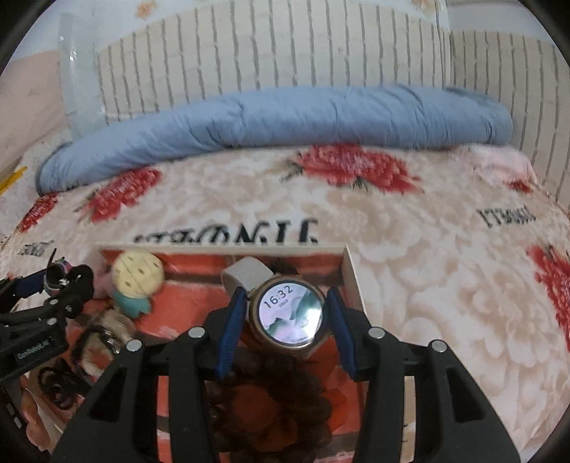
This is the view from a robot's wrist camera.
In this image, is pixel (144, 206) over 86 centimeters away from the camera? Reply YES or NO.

NO

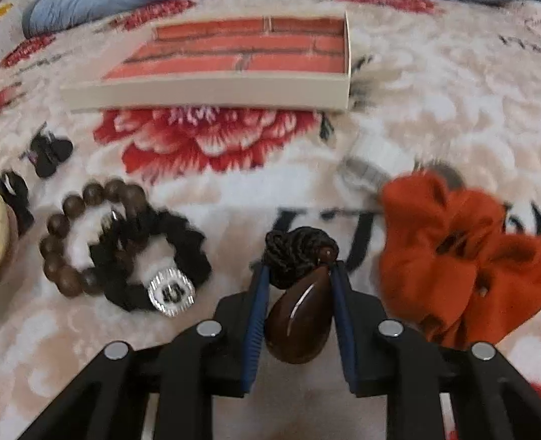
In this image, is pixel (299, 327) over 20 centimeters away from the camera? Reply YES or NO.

NO

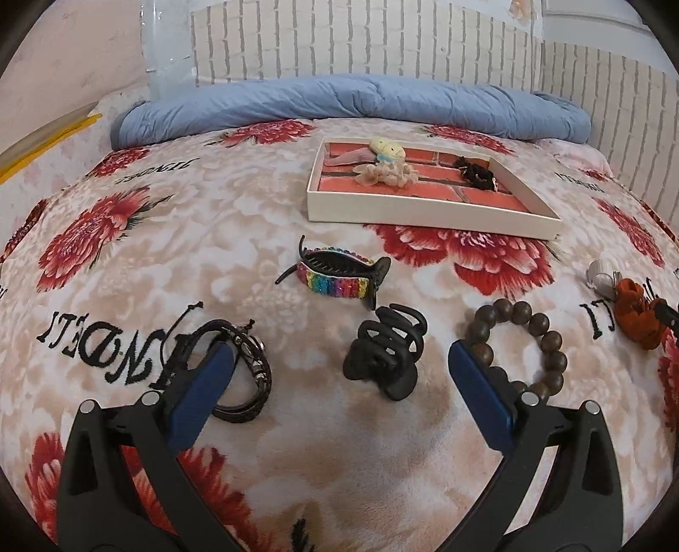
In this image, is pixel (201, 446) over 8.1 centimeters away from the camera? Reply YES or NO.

YES

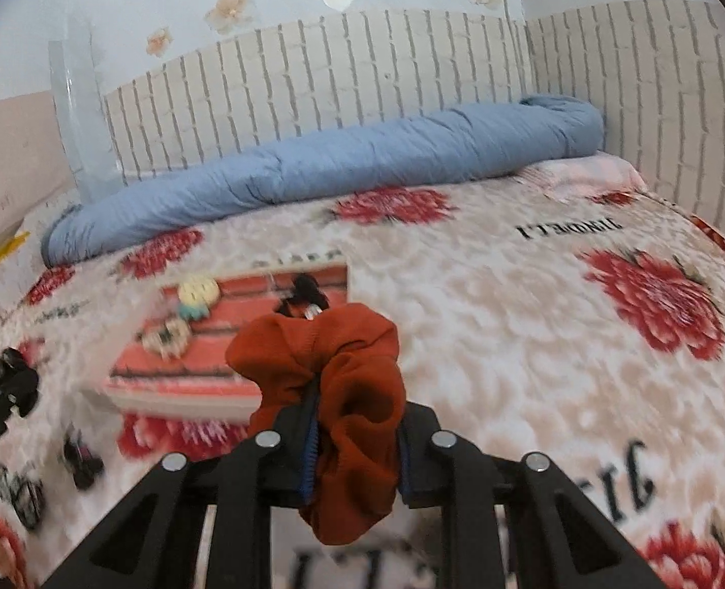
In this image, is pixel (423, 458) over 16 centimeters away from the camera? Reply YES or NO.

NO

